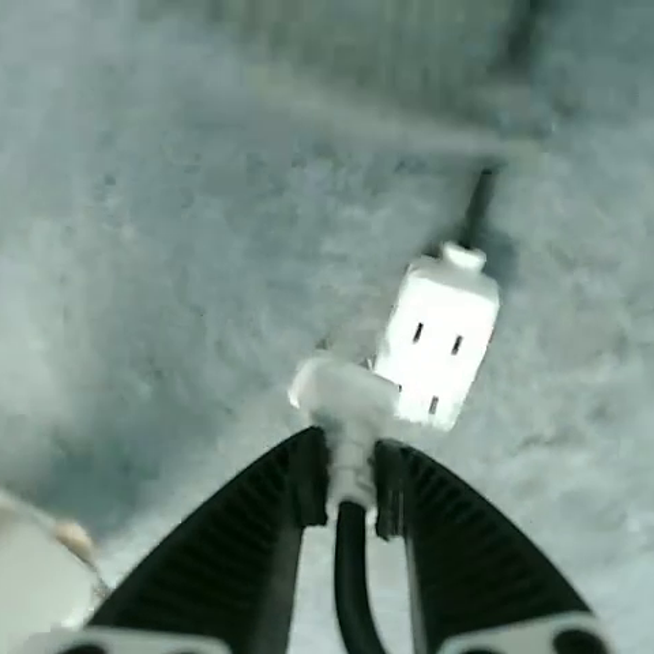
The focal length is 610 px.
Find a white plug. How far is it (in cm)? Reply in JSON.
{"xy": [433, 346], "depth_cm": 18.4}
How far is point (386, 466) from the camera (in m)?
0.116
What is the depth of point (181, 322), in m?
0.204
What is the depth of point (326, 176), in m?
0.180
